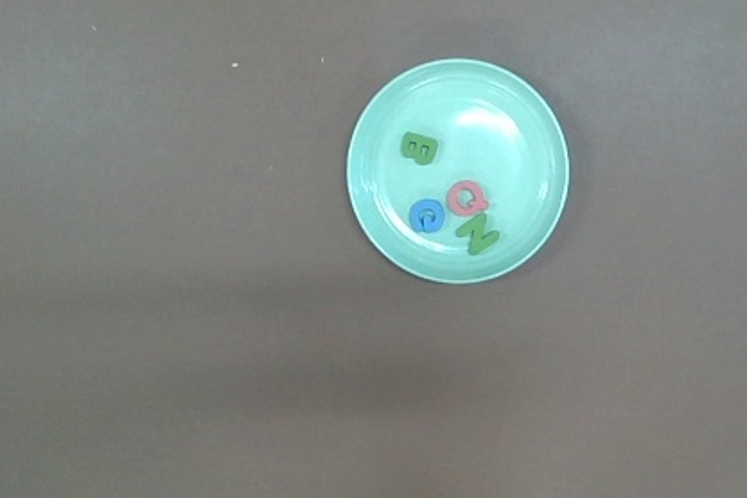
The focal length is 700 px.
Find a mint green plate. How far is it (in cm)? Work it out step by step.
Location: (456, 157)
Edge pixels: (457, 60), (457, 283)
Size in the image = 283 - 60 = 223 px
True size ≈ 19.8 cm
Distance from the camera = focal length * true size / size in the image = 700 * 19.8 / 223 = 62.2 cm
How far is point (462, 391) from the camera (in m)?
0.68
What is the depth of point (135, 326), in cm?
68.5
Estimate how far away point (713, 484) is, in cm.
68.8
